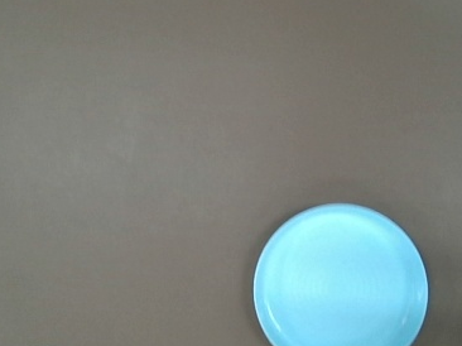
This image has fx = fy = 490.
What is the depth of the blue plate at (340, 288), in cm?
53.3
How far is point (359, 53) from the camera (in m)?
0.552
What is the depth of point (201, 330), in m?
0.556
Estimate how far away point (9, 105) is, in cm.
57.9
